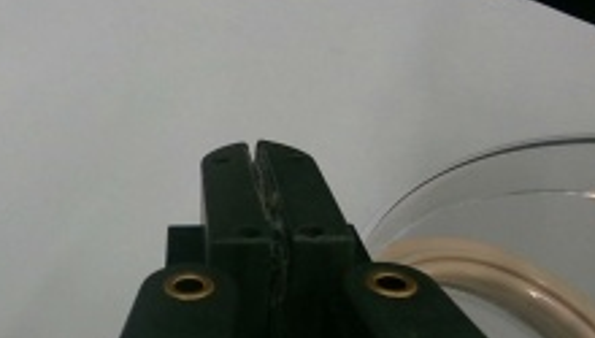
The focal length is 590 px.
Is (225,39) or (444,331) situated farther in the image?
(225,39)

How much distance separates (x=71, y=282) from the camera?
0.20 meters

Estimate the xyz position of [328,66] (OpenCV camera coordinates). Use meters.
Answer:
(0.016, -0.058, 0.344)

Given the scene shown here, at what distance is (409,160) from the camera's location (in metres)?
0.31

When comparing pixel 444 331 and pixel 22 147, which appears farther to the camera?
pixel 22 147

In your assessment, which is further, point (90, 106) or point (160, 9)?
point (160, 9)

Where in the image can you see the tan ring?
[504, 285]

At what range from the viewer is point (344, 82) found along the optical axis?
338mm

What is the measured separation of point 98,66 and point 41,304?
0.13 m

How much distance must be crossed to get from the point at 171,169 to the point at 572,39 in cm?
32.7

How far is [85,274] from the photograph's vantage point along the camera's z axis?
204 millimetres

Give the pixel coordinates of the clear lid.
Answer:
[585, 185]

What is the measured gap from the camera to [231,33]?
0.34 metres

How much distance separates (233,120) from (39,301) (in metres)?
0.13

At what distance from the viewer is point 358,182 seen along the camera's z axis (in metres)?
0.29

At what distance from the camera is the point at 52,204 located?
0.22m

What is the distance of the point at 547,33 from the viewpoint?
44.5 centimetres

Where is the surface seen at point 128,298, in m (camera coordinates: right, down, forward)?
(-0.061, 0.047, 0.204)

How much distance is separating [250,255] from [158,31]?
0.845 feet
